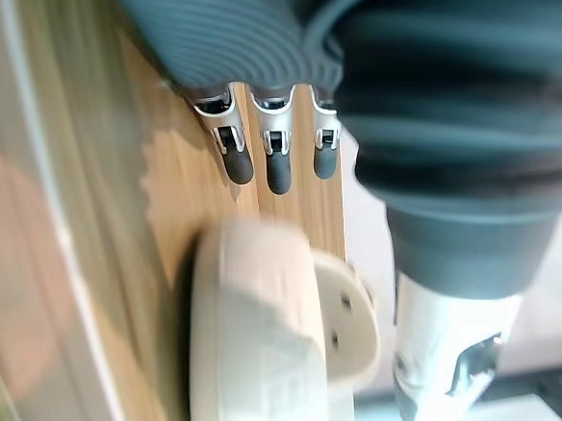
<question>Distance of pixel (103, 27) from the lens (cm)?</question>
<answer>4.0 cm.</answer>
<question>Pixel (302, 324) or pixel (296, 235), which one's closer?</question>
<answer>Pixel (302, 324).</answer>
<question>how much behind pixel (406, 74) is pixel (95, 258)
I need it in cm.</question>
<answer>2.5 cm.</answer>
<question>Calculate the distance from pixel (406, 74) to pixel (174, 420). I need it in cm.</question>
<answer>8.7 cm.</answer>
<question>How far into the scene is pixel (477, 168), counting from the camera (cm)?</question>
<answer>3.9 cm.</answer>
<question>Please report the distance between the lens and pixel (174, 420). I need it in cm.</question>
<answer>7.0 cm.</answer>
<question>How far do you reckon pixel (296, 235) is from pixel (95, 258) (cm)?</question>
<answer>10.2 cm.</answer>
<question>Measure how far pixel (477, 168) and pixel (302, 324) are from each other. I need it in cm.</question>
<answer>6.0 cm.</answer>
